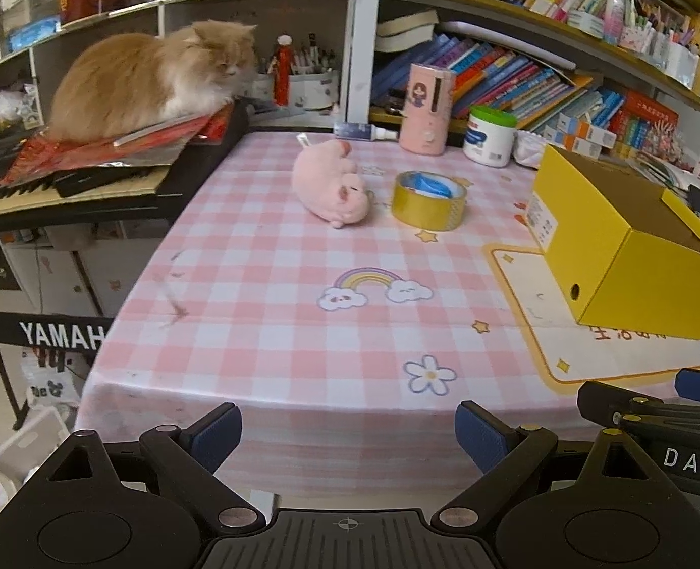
Distance, the point at (x=100, y=228) to the point at (x=628, y=514) in centimeters? -> 113.1 centimeters
the point at (x=278, y=417) or the point at (x=628, y=514) nearer to camera -> the point at (x=628, y=514)
Given the point at (x=608, y=222) and the point at (x=483, y=153), return the one farther from the camera. -> the point at (x=483, y=153)
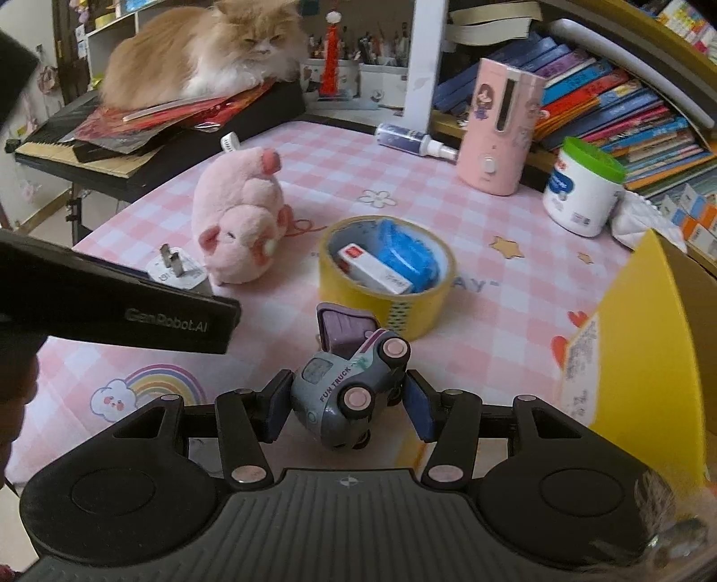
Distance, the point at (x=485, y=120) to the point at (x=234, y=232) in centimeters? -> 29.6 centimeters
the point at (x=320, y=129) or the point at (x=588, y=148) nearer to camera -> the point at (x=588, y=148)
Given the point at (x=485, y=120) and the point at (x=234, y=232), return the one farther from the camera. -> the point at (x=485, y=120)
